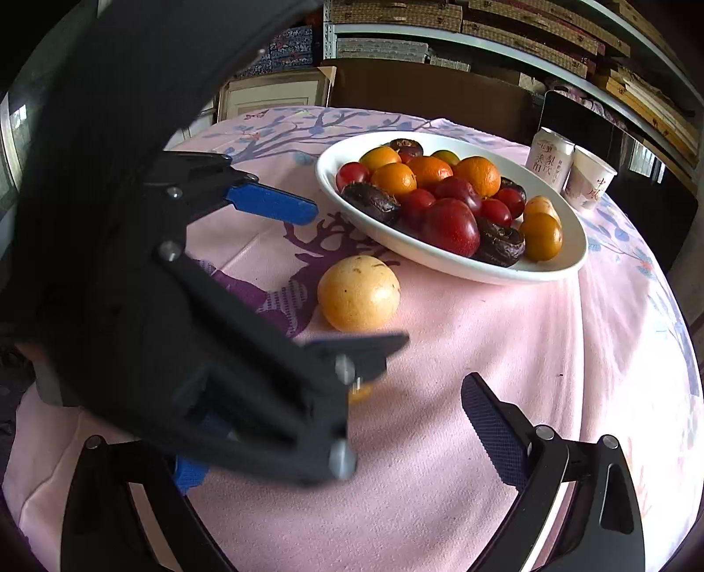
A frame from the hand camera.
Q: distance from camera to the spot at (320, 152)?
A: about 12.5 inches
Q: distance from camera to the spot at (537, 243)?
A: about 6.4 inches
Q: distance from camera to the spot at (354, 70)?
A: about 33.2 inches
Q: distance from camera to the spot at (354, 384)?
A: about 3.3 inches
Q: distance from camera to the spot at (282, 212)?
A: about 6.2 inches
Q: distance from camera to the spot at (386, 383)?
A: about 5.1 inches
Q: What's the distance from my viewpoint to the spot at (325, 441)?
A: about 2.4 inches
